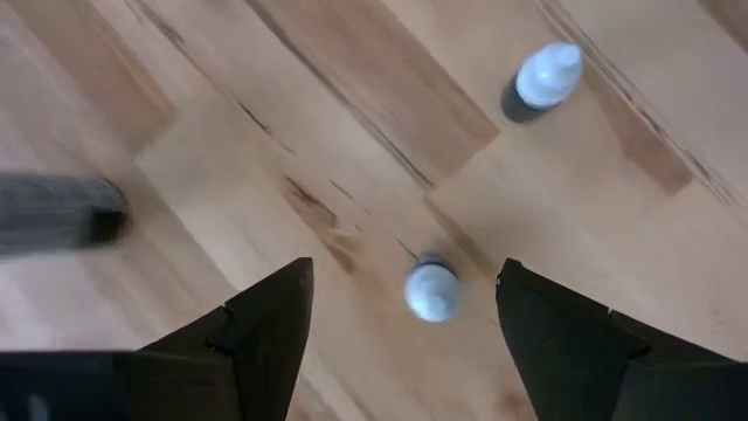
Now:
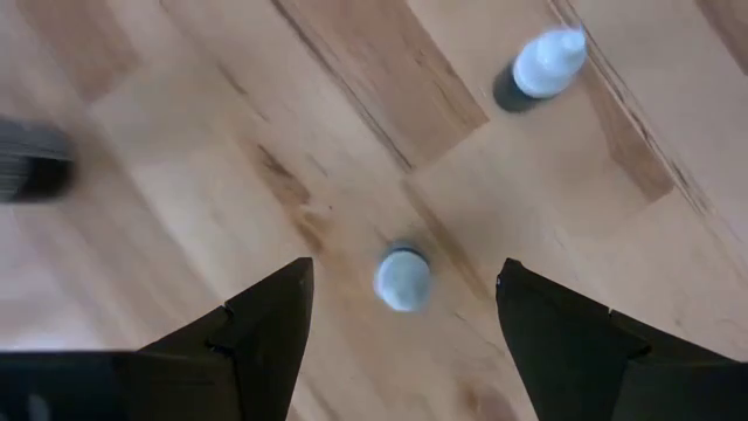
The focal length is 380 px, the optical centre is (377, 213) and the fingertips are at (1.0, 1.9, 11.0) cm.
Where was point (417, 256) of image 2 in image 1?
[443, 268]
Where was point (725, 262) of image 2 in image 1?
out of view
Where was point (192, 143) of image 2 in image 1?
[227, 181]
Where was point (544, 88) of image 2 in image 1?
[546, 100]
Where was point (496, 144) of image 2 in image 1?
[509, 154]
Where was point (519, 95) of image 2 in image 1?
[525, 107]
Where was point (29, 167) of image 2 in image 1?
[89, 219]
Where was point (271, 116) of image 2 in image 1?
[295, 148]
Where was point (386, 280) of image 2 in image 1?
[416, 292]
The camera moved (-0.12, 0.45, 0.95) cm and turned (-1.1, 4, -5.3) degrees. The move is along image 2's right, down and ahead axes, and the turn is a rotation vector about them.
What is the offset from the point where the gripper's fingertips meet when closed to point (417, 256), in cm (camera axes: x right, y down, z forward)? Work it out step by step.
In image 1: (443, 268)
Lens distortion: small
Corrected for the turn = (443, 268) rotated by (1.1, -4, 5.3) degrees = (411, 265)
Shift in y = 265 - 256 = 9 px, too small to triangulate
Estimated depth ≈ 13.1 cm
Right of the camera = (x - centre x) × depth / focal length = (417 - 377) × 13.1 / 380 = 1.4 cm
Down from the camera = (y - centre y) × depth / focal length = (256 - 213) × 13.1 / 380 = 1.5 cm
From the fingertips = (right, down, depth) - fingertips = (1.4, 1.5, 13.1) - (1.0, 1.9, 11.0) = (0.4, -0.4, 2.1) cm
Is that point where the fingertips would close? no
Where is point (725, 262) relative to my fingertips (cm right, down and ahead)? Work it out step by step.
In image 1: out of view, so can't triangulate
Estimated depth ≈ 14.9 cm
Right of the camera ≈ 13.9 cm
Down from the camera ≈ 1.9 cm
From the fingertips = (right, down, depth) - fingertips = (13.9, 1.9, 14.9) - (1.0, 1.9, 11.0) = (12.9, 0.0, 3.9) cm
Is that point where the fingertips would close? no
